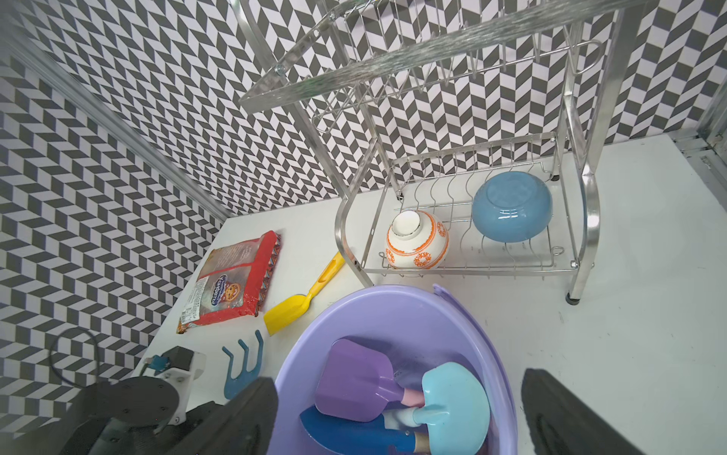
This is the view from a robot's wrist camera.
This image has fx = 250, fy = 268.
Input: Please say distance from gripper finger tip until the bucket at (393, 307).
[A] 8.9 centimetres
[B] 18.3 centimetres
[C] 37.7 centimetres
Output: [B]
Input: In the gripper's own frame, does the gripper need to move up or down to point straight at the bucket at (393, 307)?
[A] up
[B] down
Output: [B]
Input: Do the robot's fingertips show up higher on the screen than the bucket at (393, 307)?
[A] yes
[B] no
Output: [B]
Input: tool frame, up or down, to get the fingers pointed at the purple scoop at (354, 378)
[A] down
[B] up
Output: [A]
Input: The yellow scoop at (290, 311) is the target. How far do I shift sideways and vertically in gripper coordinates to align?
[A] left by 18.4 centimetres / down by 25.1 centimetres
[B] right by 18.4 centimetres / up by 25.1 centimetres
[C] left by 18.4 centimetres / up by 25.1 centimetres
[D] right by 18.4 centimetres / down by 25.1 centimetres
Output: [A]
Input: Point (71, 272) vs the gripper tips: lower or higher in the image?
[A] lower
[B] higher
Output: [B]
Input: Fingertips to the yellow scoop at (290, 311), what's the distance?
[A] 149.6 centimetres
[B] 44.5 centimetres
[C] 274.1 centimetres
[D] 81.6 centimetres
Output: [B]
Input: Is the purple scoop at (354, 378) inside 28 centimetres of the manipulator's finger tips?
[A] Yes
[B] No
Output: [A]
